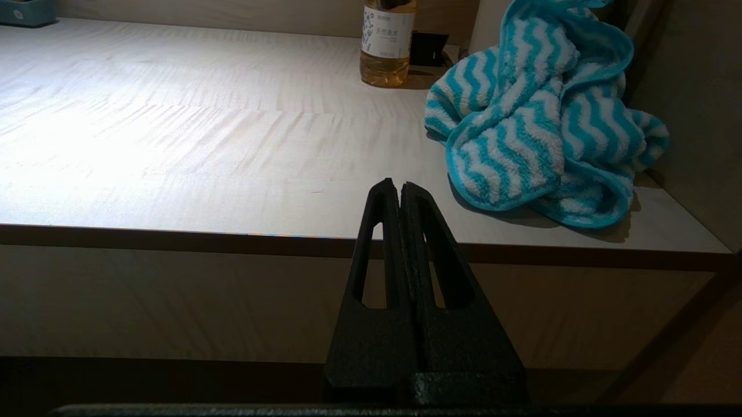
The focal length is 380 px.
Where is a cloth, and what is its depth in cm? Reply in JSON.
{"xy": [549, 145], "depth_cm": 27.7}
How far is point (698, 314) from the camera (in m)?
0.324
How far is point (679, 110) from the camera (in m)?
0.337
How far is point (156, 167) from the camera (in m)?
0.320
